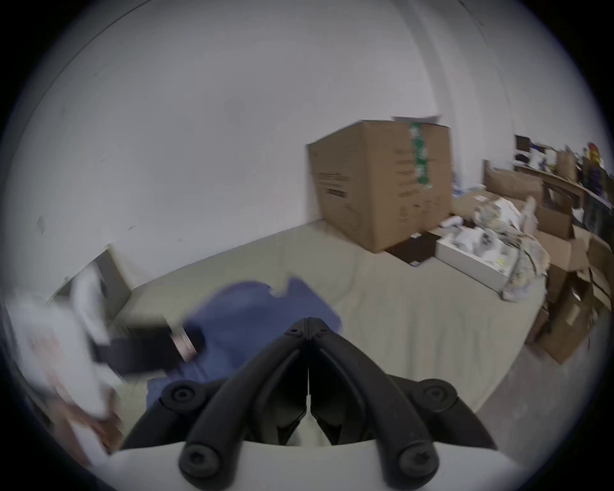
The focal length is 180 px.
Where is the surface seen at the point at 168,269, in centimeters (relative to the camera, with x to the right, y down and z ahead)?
(-94.3, 16.0, 100.2)

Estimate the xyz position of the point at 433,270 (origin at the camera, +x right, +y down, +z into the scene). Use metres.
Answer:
(0.415, 0.081, 0.501)

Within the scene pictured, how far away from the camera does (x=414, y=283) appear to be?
48.3 cm

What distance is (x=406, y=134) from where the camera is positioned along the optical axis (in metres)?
0.530

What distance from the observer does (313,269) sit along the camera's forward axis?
680 mm

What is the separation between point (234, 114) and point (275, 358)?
118.5cm

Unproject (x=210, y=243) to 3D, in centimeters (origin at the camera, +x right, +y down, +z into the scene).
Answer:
(-61.2, -1.6, 105.1)

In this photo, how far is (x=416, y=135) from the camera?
54.2cm

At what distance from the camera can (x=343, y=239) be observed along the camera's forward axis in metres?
0.855

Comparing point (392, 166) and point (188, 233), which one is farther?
point (188, 233)

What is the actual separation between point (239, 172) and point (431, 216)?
104.8cm

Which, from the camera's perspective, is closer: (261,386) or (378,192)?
(261,386)

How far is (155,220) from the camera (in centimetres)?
87.8

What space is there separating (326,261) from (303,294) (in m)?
0.197

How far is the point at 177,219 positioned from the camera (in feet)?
3.050

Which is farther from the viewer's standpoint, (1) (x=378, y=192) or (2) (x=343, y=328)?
(1) (x=378, y=192)

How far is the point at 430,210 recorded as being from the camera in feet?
2.275

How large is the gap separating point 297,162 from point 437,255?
91.6cm

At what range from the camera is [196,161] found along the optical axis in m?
0.858

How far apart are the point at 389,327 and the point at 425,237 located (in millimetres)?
510

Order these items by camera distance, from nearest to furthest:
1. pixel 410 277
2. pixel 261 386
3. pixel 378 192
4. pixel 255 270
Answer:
1. pixel 261 386
2. pixel 410 277
3. pixel 378 192
4. pixel 255 270

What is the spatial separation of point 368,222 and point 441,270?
0.317 metres

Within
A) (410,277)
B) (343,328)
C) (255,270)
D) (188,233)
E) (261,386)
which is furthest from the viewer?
(188,233)
